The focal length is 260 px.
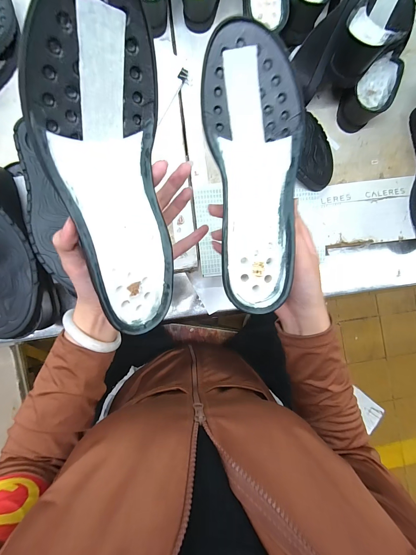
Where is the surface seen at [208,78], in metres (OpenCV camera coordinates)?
(0.001, -0.185, 0.237)

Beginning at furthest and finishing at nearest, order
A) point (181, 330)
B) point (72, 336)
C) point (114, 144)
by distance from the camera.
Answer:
point (181, 330) > point (72, 336) > point (114, 144)

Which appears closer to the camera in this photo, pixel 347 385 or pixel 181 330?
pixel 347 385

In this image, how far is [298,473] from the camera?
20.1 cm

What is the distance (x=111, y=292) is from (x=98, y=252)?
0.036 meters

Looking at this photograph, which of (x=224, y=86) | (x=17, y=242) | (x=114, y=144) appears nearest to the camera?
(x=114, y=144)

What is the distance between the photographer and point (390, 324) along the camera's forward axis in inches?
48.72

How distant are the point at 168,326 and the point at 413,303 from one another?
1263 mm

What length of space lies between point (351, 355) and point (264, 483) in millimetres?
1208

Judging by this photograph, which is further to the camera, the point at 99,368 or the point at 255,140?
the point at 99,368

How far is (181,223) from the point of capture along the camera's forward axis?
402 mm

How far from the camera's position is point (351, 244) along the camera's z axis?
0.420 m

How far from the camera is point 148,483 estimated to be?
186 millimetres

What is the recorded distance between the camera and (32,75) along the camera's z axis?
0.521 ft

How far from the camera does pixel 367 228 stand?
1.387 feet

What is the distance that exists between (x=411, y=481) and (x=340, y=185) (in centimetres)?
148.9

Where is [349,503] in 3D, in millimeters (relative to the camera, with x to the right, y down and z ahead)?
(105, 169, 191)

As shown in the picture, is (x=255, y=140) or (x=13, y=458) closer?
(x=255, y=140)

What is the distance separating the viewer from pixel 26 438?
0.294m

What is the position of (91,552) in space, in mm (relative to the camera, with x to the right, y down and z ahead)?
(-71, 168, 156)

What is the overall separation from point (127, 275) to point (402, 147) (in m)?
0.503

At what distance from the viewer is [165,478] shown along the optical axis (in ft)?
0.619

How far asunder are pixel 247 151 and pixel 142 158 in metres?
0.102
